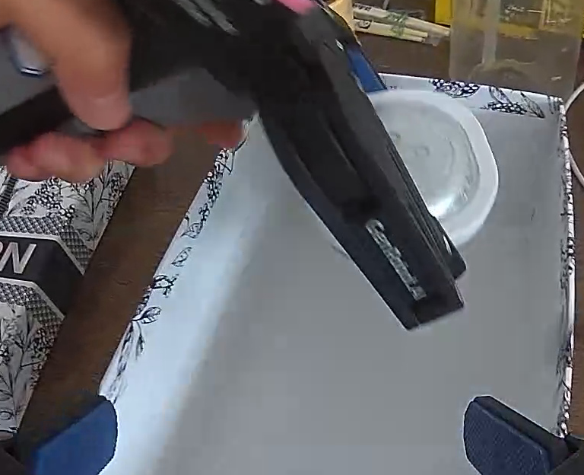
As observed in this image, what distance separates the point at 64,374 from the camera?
11.49 inches

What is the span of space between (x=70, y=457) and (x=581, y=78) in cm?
43.3

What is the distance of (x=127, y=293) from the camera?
32.1 centimetres

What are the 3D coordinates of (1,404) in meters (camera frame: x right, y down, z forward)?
(-0.154, 0.087, 0.262)

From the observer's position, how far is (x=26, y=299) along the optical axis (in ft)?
0.929

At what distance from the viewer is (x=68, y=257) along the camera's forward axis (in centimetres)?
31.9

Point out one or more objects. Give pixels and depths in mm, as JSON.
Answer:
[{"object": "open box", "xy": [299, 372], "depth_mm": 281}]

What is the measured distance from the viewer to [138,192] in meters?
0.371

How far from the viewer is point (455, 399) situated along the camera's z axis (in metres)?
0.257

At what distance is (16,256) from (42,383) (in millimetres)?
74

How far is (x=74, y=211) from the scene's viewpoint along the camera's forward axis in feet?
1.056

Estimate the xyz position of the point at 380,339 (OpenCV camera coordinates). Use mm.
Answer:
(46, 52, 285)

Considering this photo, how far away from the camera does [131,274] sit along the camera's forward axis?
0.329m
